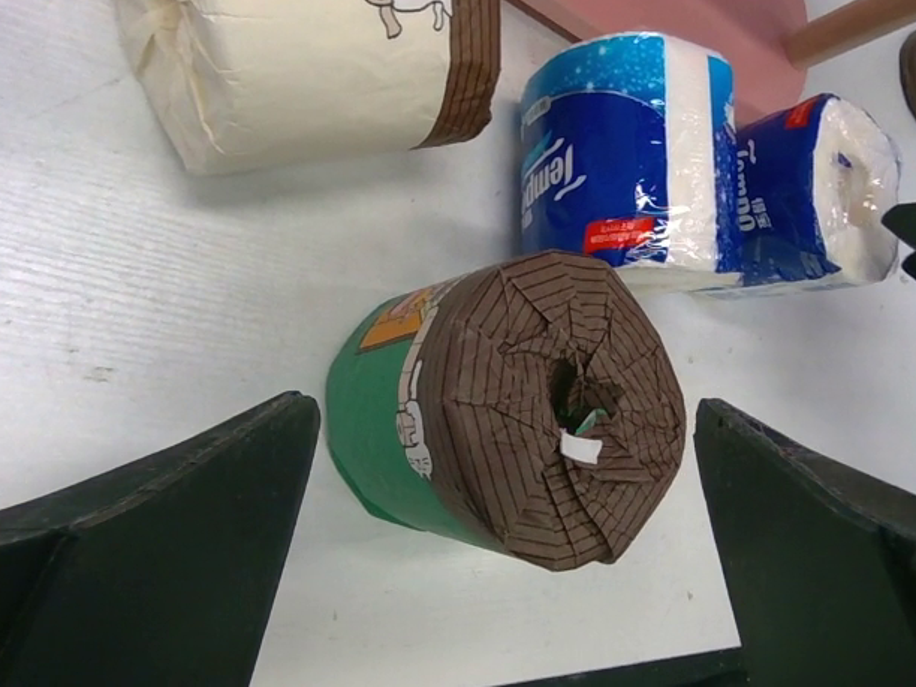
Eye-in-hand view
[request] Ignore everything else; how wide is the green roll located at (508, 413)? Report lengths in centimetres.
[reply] 10.5 centimeters.
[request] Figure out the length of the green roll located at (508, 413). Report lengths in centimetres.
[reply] 15.2 centimeters.
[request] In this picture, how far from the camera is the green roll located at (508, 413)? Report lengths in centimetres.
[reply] 21.3 centimeters.
